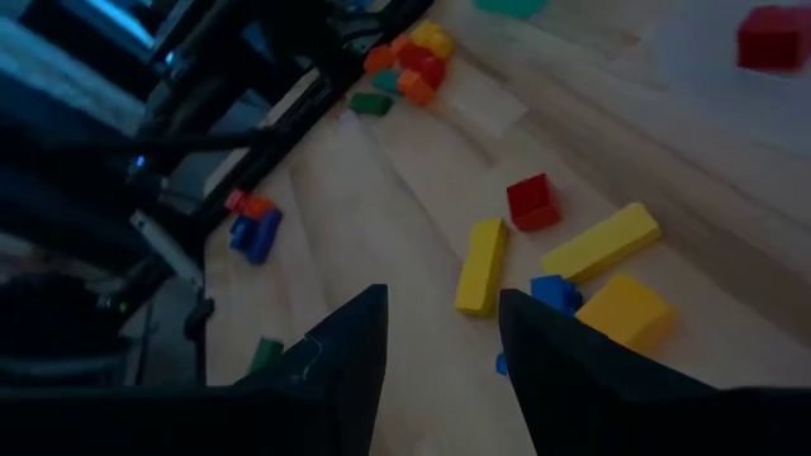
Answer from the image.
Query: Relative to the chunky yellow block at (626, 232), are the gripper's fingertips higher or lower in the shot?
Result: lower
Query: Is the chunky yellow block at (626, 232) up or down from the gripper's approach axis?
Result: down
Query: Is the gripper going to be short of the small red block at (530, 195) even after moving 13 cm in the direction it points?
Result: yes
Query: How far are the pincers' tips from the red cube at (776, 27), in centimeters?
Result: roughly 27.8 cm
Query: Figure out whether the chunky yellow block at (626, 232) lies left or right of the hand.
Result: right
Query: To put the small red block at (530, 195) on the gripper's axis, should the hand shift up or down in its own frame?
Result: down
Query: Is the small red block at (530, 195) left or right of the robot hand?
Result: right
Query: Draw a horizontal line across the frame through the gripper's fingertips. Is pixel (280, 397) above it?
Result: no
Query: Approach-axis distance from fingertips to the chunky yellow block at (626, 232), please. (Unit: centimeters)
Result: roughly 14.4 cm
